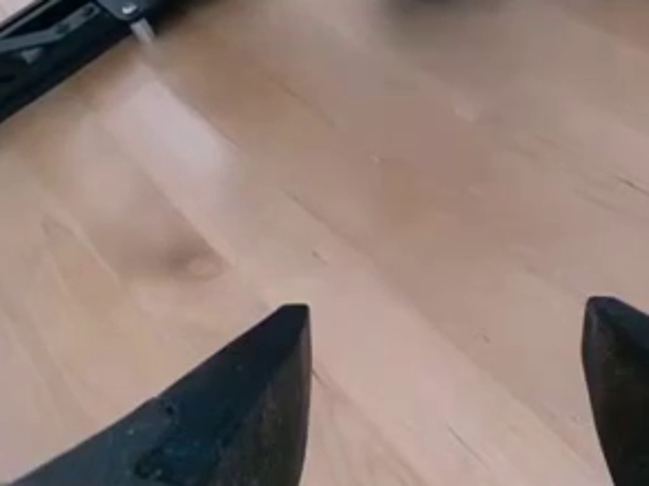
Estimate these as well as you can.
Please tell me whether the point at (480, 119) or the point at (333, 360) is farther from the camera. point at (480, 119)
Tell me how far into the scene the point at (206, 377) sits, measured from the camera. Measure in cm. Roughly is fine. 8
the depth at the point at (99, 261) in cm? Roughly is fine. 40
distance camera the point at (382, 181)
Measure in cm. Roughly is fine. 37
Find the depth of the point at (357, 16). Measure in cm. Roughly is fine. 45
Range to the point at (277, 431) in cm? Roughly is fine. 8
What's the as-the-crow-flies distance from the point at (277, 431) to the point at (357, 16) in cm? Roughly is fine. 40
